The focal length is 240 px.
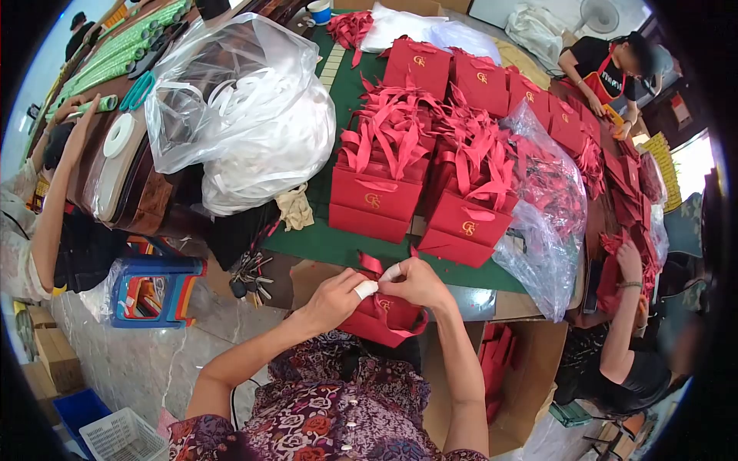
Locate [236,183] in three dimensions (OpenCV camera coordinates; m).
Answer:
(-0.196, -0.073, 0.338)

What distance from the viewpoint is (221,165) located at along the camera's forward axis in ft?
1.019

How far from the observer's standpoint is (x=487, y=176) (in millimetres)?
362

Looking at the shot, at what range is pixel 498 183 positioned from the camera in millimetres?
333

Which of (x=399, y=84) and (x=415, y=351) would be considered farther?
(x=415, y=351)

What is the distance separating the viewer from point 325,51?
0.530m

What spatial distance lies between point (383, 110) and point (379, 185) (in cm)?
13.9

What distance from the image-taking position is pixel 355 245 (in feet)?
1.473

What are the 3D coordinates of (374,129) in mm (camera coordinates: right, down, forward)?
(26, -161, 361)

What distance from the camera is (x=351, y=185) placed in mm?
377

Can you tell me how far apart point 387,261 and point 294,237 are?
18.6 cm

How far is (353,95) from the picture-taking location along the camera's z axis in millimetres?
518

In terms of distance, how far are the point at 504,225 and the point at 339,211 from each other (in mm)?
297

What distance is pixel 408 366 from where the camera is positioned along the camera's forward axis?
0.468 meters

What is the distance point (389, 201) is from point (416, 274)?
0.125m

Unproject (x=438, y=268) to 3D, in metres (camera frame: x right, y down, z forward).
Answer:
(0.158, 0.078, 0.446)

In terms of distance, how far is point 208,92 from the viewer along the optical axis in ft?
0.988

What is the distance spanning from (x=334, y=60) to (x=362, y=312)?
2.060 feet

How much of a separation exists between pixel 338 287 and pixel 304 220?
17.1cm
